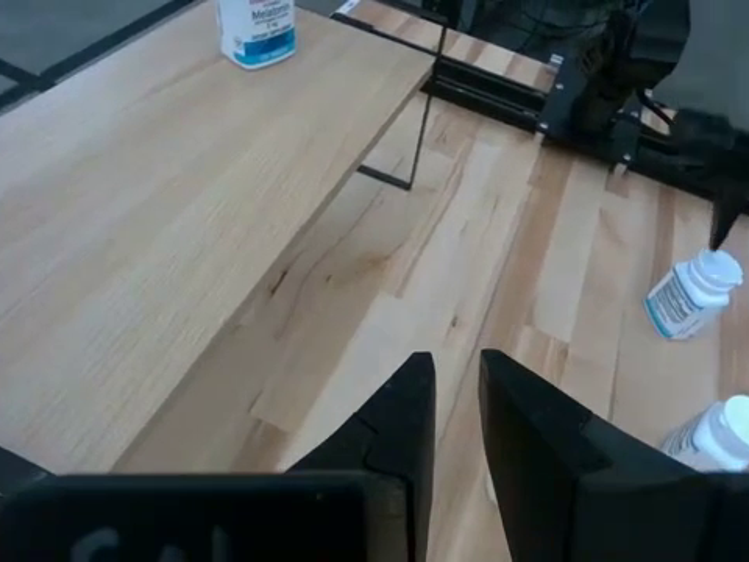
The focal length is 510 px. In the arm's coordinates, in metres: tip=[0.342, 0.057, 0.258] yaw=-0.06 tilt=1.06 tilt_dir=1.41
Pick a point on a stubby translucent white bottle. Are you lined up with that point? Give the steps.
Stubby translucent white bottle: at (687, 298)
Going straight down, the gripper lands at: (379, 528)
Gap right in the image ≈ 0.275 m
Gap up in the image ≈ 0.222 m
Image right, in the arm's axes = (cos(yaw), sin(yaw)) = (cos(-0.06), sin(-0.06)) = (0.998, -0.060)
Image up, in the arm's axes = (-sin(yaw), cos(yaw)) = (0.060, 0.998)
Move = gap right * image right + gap up * image up = 0.275 * (0.998, -0.060) + 0.222 * (0.060, 0.998) = (0.288, 0.205) m
Goal = tip + move = (0.342, 0.057) + (0.288, 0.205) = (0.630, 0.262) m
Distance to move = sqrt(0.288^2 + 0.205^2) = 0.354 m
Lined up (within 0.02 m)? 0.354 >= 0.02, so no
